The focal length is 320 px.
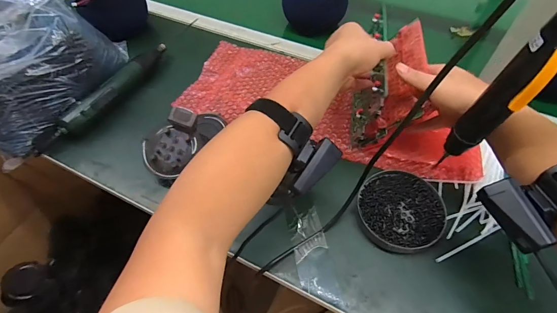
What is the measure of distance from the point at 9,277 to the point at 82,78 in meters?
0.633

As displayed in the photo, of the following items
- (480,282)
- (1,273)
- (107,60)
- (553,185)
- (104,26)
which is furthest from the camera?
(1,273)

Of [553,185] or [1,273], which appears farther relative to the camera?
[1,273]

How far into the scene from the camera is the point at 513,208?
0.990 ft

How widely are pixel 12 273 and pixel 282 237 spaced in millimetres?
812

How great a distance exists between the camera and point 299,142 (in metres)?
0.318

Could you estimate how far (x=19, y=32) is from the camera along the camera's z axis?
1.542ft

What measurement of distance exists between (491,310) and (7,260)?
3.437 ft

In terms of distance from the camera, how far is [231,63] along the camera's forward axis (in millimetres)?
616

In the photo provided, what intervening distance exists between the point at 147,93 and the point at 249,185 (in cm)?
43.5

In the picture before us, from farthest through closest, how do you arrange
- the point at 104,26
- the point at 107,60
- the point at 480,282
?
1. the point at 104,26
2. the point at 107,60
3. the point at 480,282

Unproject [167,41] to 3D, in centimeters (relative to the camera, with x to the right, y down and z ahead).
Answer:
(-23.5, -24.4, 67.0)

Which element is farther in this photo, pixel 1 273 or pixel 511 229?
pixel 1 273

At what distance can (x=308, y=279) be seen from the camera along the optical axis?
39.7 centimetres

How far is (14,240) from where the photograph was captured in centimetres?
83.1

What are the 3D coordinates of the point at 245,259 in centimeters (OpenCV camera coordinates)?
(-4.3, 13.5, 41.2)

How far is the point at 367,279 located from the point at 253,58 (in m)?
0.447

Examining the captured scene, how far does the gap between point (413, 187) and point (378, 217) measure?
0.071 meters

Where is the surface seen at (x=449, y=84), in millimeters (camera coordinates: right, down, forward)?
(208, -88, 385)

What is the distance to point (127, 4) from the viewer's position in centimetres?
65.6

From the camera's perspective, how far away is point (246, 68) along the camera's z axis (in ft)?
1.985

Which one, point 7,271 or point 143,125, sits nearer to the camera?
point 143,125

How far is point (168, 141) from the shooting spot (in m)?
0.476
